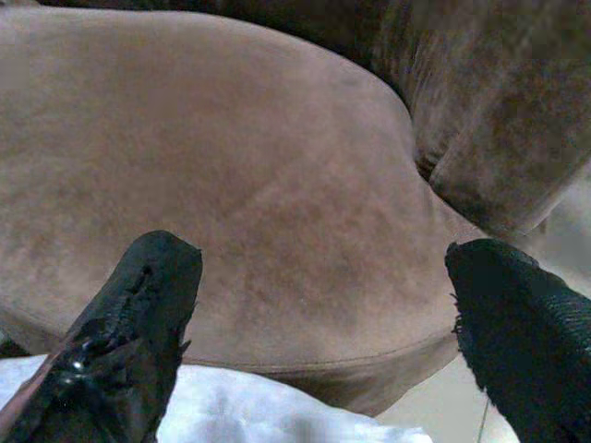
[INFO] measured depth of the sofa seat @ (232, 167): 29.2 cm.
[INFO] farther from viewpoint point (289, 173) vs point (500, 51): Point (289, 173).
[INFO] depth excess of point (401, 377) over point (197, 281): 19.0 cm.
[INFO] farther from viewpoint point (319, 388) vs point (138, 161): Point (138, 161).
[INFO] lens-to-point (173, 317) distance: 8.0 cm.
[INFO] 3D dist point (289, 173) to the sofa seat @ (232, 167): 4.5 cm.
